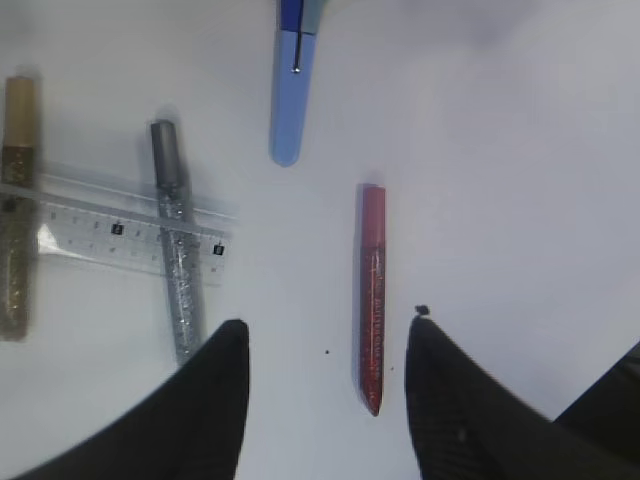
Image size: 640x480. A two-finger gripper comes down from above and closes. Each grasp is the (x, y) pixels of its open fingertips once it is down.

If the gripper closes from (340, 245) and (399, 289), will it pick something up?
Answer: Yes

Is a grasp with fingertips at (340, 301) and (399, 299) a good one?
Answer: Yes

